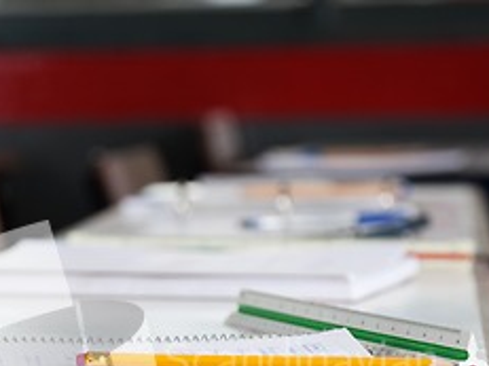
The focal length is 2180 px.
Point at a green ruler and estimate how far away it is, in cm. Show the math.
Position in the image: (358, 326)
Endpoints: (240, 305), (487, 364)
Size in pixels = sqrt((487 - 240)**2 + (364 - 305)**2) = 254 px
True size ~ 13.7 cm
Distance = focal length * true size / size in pixels = 2180 * 13.7 / 254 = 117.6 cm
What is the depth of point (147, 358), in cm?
111.1
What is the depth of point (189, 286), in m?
1.392
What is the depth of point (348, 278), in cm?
137.8
